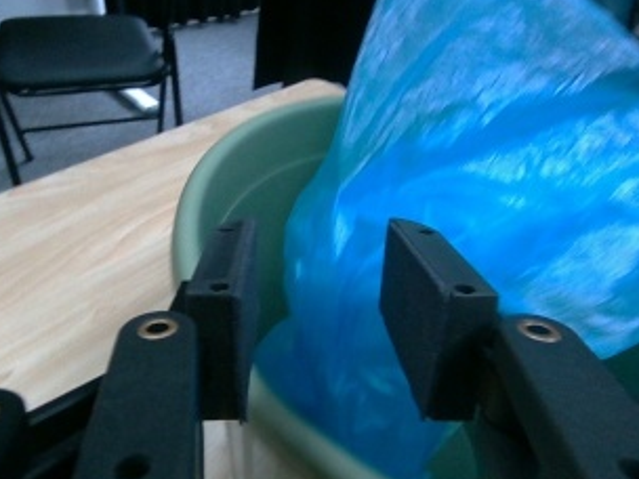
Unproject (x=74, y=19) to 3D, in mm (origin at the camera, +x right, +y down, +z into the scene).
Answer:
(-654, -588, 1161)

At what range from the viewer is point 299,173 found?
0.244m

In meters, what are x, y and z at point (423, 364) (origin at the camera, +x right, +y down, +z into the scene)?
(0.018, 0.022, 0.083)

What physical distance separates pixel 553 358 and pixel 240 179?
161 mm

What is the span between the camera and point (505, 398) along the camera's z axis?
0.070 metres

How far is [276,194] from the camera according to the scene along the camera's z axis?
0.236 metres

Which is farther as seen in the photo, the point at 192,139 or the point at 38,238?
the point at 192,139

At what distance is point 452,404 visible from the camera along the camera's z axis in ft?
0.266

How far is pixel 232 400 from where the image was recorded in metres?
0.077

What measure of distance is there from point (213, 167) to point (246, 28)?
2.574 m

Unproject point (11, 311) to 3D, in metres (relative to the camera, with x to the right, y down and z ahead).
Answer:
(-0.238, 0.056, 0.331)

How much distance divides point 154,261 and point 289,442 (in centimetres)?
32.2

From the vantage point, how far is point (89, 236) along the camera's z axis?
0.401 meters

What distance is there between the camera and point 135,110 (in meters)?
1.654

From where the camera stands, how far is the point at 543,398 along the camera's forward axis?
0.191 feet

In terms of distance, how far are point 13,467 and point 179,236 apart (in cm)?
10.1

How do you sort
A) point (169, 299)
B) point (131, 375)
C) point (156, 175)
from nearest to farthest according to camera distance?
point (131, 375)
point (169, 299)
point (156, 175)

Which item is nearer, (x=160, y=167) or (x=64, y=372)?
(x=64, y=372)

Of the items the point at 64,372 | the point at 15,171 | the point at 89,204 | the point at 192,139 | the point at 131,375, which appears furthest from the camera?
the point at 15,171

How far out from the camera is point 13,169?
1029mm

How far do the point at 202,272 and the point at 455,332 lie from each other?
0.044 meters

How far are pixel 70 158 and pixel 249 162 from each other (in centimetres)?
144.6

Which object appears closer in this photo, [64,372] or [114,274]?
[64,372]
